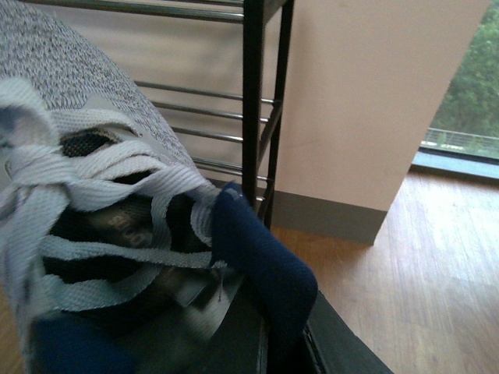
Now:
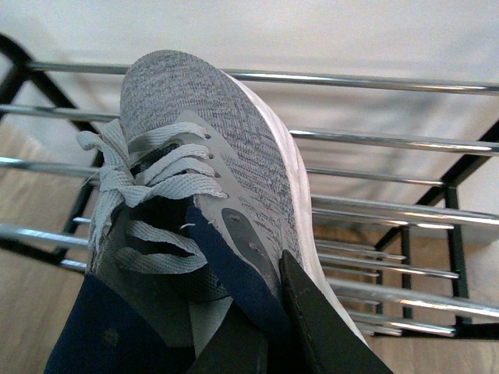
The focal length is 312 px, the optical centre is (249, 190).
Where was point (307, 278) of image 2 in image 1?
on the gripper
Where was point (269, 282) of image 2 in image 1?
on the gripper
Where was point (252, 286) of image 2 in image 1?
on the gripper
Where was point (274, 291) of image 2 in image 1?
on the gripper
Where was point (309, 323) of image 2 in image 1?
on the gripper
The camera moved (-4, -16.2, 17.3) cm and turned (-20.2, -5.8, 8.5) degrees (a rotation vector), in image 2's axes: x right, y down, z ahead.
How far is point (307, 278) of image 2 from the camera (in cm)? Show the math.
Match in image 1: it moves with the camera, so can't triangulate
Depth ≈ 8.0 cm
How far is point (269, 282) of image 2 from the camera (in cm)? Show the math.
Match in image 1: it moves with the camera, so can't triangulate
Depth ≈ 8.0 cm
